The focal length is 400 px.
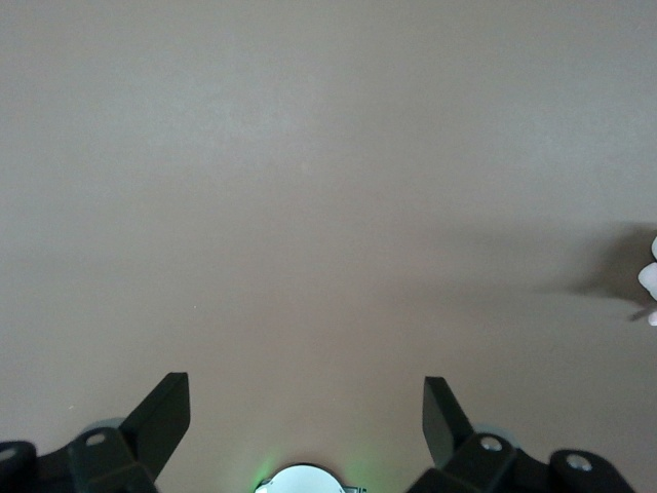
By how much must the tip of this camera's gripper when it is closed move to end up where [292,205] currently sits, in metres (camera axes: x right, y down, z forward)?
(-0.050, -0.131, 0.447)

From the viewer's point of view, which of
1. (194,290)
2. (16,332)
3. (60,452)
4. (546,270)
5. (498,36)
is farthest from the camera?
(16,332)

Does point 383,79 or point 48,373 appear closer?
point 383,79

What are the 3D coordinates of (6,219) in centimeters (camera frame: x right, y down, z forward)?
(-54.0, -5.3, 65.6)

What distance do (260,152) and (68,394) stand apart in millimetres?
563

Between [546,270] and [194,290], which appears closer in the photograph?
[546,270]

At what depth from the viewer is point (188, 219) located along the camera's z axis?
0.630 metres

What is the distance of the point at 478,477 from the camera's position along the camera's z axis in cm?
9.2

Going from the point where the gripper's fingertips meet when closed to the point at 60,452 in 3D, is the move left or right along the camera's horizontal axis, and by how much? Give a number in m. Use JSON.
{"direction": "left", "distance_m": 0.064}

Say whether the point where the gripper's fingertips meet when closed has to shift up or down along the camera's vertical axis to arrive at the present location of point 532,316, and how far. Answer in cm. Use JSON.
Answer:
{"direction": "down", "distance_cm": 4.0}

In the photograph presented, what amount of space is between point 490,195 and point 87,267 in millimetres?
655

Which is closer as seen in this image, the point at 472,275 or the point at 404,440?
the point at 472,275

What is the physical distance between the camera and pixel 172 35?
22.68 inches

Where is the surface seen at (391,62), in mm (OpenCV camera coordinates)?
(85, -266, 559)

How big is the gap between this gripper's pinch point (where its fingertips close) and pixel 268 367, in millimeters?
531

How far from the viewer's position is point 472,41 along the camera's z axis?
545 millimetres

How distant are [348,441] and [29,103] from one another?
2.468 feet

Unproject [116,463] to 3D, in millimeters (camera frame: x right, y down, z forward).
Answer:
(-53, 52, 97)

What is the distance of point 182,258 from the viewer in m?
0.644

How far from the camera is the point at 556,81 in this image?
546 mm

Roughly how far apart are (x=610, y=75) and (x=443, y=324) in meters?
0.419

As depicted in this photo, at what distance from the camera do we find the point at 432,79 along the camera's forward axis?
55.8cm

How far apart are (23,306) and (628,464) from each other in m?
1.054

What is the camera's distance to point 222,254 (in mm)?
636

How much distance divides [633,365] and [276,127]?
26.01 inches

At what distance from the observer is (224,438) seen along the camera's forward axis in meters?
0.704

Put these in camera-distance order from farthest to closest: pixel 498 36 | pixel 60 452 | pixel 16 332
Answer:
pixel 16 332 → pixel 498 36 → pixel 60 452
